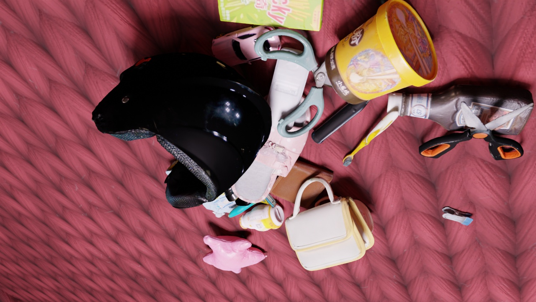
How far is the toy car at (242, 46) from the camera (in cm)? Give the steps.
Edges: (213, 54), (279, 36)
Real size ≈ 11.0 cm
Size in pixels = √((279 - 213)² + (54 - 36)²) = 68 px
Focal length ≈ 380 px
Depth = focal length · real size / size in pixels = 380 · 11.0 / 68 = 61.5 cm
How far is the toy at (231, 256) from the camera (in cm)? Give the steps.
Edges: (203, 240), (267, 255)
Real size ≈ 18.1 cm
Size in pixels = √((267 - 203)² + (255 - 240)²) = 66 px
Depth = focal length · real size / size in pixels = 380 · 18.1 / 66 = 104.2 cm
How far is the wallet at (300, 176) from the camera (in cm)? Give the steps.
Edges: (270, 193), (333, 173)
Real size ≈ 13.9 cm
Size in pixels = √((333 - 270)² + (193 - 173)²) = 66 px
Depth = focal length · real size / size in pixels = 380 · 13.9 / 66 = 80.0 cm
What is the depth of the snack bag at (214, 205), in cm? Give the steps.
Edges: (170, 165), (230, 212)
Real size ≈ 17.8 cm
Size in pixels = √((230 - 170)² + (212 - 165)²) = 76 px
Depth = focal length · real size / size in pixels = 380 · 17.8 / 76 = 89.0 cm
